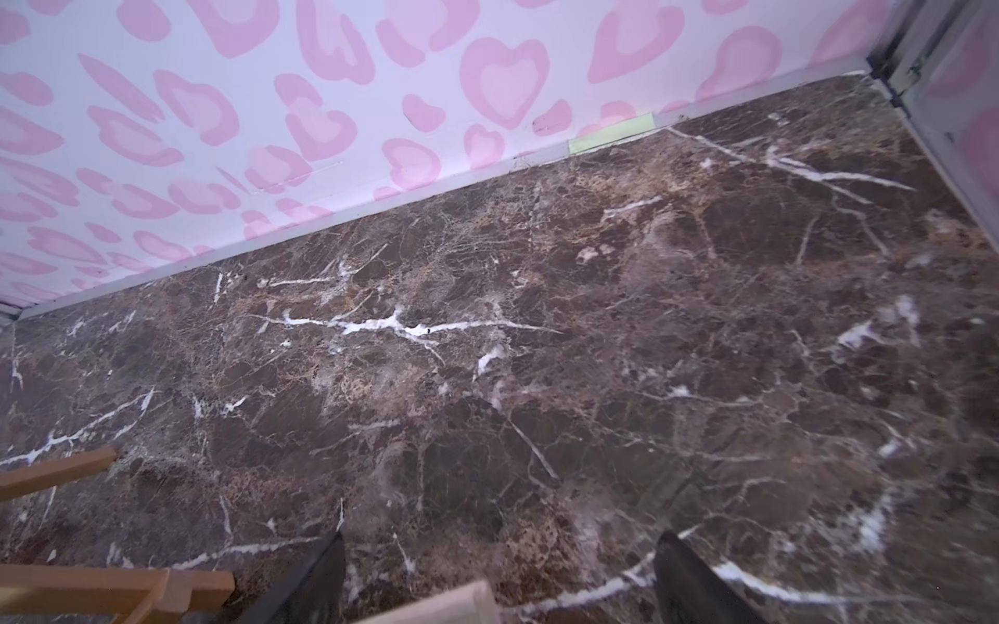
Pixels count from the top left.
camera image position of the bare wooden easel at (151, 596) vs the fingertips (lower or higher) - lower
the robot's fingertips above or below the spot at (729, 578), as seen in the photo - above
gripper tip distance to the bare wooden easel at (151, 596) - 27.6 cm
